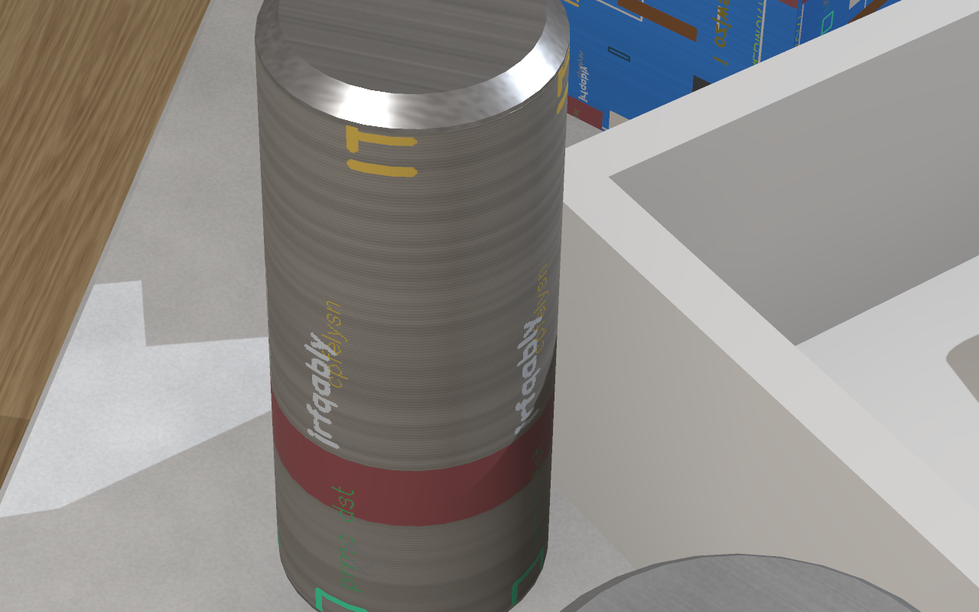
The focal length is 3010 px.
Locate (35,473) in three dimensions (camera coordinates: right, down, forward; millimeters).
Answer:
(-92, 34, 609)

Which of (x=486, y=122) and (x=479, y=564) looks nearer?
(x=486, y=122)

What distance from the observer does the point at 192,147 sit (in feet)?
2.248

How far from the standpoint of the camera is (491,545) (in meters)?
0.561

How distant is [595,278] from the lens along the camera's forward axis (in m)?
0.560

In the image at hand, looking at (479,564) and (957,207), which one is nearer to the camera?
(479,564)

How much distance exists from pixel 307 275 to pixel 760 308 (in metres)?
0.134

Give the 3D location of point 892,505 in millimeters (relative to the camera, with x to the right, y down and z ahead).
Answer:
(67, 33, 503)

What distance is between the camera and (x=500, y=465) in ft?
1.799

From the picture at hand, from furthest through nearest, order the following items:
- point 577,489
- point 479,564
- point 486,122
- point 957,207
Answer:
point 957,207 > point 577,489 > point 479,564 > point 486,122

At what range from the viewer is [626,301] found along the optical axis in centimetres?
55.3

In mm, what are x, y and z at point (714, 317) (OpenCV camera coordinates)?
(40, 2, 536)

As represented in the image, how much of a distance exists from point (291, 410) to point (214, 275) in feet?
0.370

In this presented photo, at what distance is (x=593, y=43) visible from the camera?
67.6cm

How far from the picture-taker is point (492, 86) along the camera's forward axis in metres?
0.491

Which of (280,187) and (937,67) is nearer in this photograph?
(280,187)

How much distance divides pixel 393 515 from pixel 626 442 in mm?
52

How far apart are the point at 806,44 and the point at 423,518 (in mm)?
126

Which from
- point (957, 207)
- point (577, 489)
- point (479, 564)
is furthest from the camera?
point (957, 207)

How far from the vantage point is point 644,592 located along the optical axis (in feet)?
1.448

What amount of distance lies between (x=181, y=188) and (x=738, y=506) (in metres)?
0.182

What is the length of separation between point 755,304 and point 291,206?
0.140m

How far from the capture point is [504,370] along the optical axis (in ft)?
1.746
